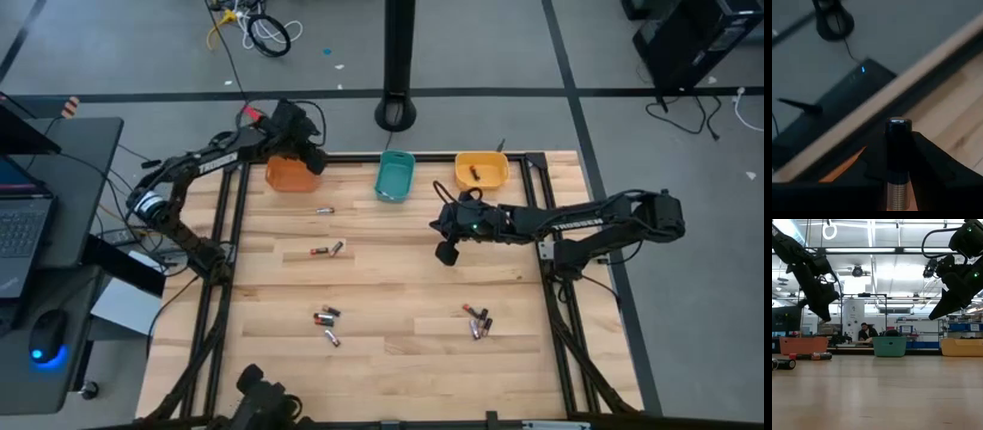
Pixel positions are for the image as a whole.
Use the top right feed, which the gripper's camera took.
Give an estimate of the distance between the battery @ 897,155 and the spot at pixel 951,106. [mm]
158 millimetres.

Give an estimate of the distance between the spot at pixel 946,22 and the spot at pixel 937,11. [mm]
91 millimetres.

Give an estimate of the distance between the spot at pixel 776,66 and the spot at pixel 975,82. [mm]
1173 millimetres.

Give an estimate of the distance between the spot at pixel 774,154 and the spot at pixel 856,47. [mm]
991 millimetres.

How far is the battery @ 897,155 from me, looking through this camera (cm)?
10 centimetres.

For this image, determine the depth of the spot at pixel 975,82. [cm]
24 centimetres.

